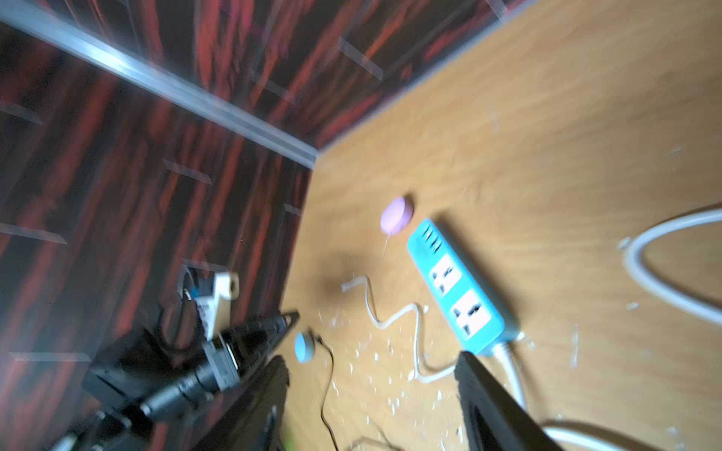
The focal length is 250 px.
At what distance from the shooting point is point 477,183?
0.33m

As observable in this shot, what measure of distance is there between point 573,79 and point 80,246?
0.94 m

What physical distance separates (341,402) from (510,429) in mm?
433

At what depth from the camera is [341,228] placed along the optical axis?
586 millimetres

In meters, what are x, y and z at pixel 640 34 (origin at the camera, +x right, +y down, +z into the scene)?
(0.256, -0.165, 0.234)

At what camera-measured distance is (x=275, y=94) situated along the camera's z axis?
2.142 feet

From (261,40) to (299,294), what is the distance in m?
0.54

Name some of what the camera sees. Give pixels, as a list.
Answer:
- black cable (328,386)

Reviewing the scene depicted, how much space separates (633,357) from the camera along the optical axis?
7.22 inches

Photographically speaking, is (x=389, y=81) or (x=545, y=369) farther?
(x=389, y=81)

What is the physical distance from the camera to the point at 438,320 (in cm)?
31.9

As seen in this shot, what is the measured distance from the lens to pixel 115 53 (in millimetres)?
610

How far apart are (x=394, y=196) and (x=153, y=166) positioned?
648mm

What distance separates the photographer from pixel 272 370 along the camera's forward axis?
3.71 inches

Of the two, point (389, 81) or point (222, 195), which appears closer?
point (389, 81)

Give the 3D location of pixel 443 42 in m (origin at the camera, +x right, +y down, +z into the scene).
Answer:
(0.136, -0.292, 0.438)

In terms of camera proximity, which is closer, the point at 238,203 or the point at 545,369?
the point at 545,369

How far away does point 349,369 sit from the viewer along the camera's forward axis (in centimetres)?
42.7
